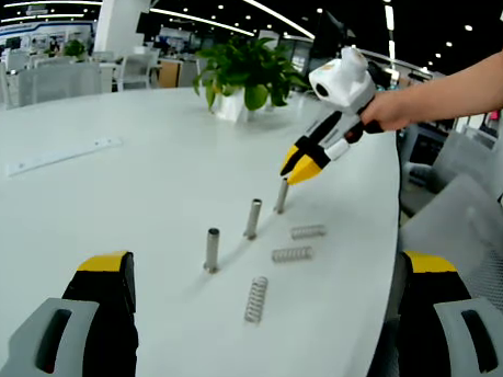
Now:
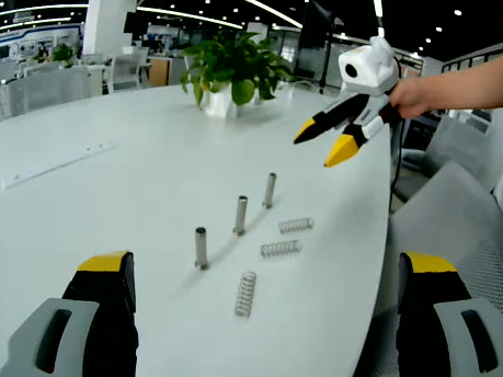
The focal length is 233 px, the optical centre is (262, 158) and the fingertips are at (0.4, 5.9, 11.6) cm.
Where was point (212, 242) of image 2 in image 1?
[223, 245]
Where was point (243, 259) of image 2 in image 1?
[254, 263]
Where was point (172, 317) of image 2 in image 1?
[178, 320]
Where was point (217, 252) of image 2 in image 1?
[227, 255]
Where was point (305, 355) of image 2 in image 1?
[315, 363]
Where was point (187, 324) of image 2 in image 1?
[194, 329]
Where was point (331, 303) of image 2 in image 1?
[342, 310]
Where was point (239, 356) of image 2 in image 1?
[247, 363]
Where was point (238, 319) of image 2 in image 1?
[247, 324]
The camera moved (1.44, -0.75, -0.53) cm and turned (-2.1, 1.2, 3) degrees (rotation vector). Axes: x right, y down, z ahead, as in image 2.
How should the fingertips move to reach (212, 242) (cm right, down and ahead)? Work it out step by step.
Match in image 1: (223, 245)
Lens distortion: too large to triangulate
Depth by eye: about 28.0 cm
Right of the camera: about -6.4 cm
Down from the camera: about 10.8 cm
Offset = (right, down, depth) - fingertips = (-6.4, 10.8, 28.0) - (0.4, 5.9, 11.6) = (-6.8, 4.9, 16.4) cm
Between the fingers? no
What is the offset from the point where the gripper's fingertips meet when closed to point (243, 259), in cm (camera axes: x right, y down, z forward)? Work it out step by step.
Match in image 1: (254, 263)
Lens distortion: too large to triangulate
Depth by eye: about 26.4 cm
Right of the camera: about -2.3 cm
Down from the camera: about 12.3 cm
Offset = (right, down, depth) - fingertips = (-2.3, 12.3, 26.4) - (0.4, 5.9, 11.6) = (-2.7, 6.4, 14.8) cm
Between the fingers? no
